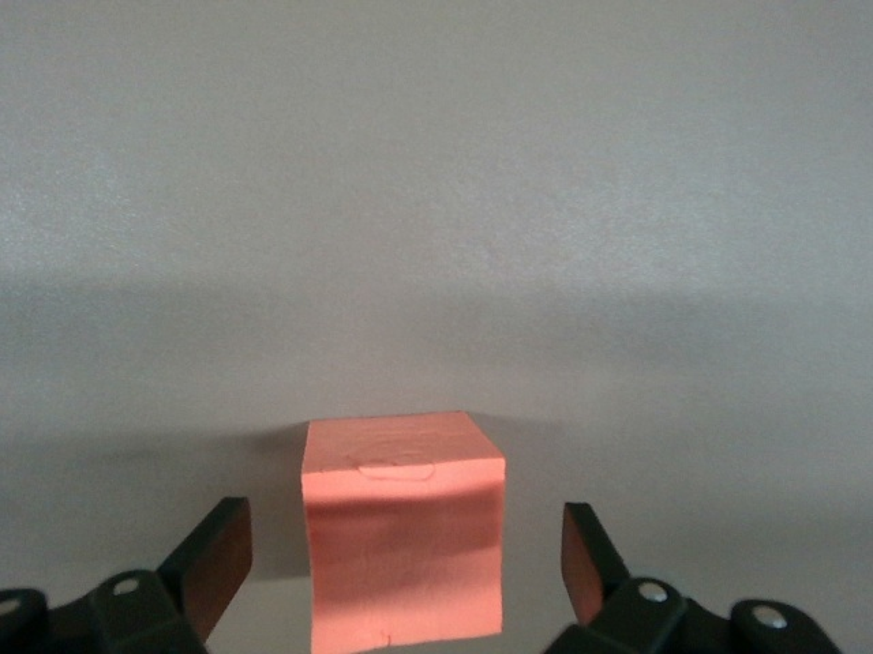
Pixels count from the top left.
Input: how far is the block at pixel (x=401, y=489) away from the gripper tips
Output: 2.0cm.
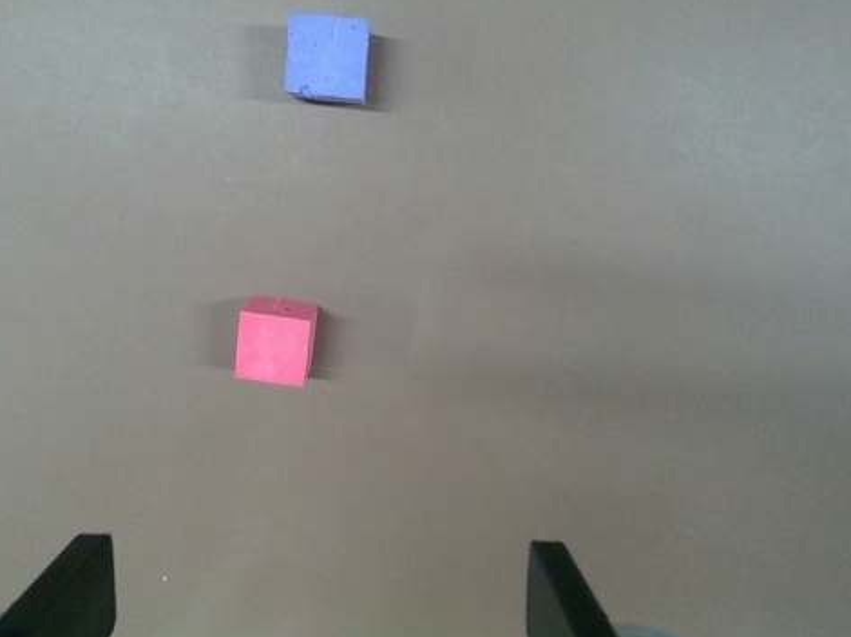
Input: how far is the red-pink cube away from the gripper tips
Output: 42.4cm.
